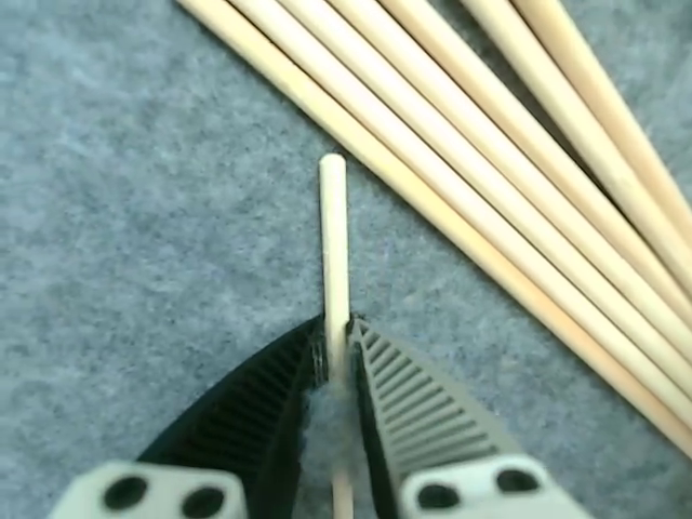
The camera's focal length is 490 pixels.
Compute the depth of the spot at pixel (x=39, y=182) in camera coordinates. Use centimeters. Roughly is fine. Format: JSON
Answer:
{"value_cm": 11}
Does the spot at pixel (x=161, y=389) fall at a range of less than 20 centimetres from the camera? Format: JSON
Answer:
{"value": true}
How far back from the lens is the spot at pixel (x=92, y=50) (centimeters)? Roughly is fine. Format: JSON
Answer:
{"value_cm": 10}
Please report the distance between the lens and the spot at pixel (x=227, y=97). Use centimeters. Roughly is fine. Format: JSON
Answer:
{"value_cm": 10}
How far away from the viewer does the spot at pixel (x=203, y=21) sit (centimeters)? Roughly is fine. Format: JSON
Answer:
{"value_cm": 9}
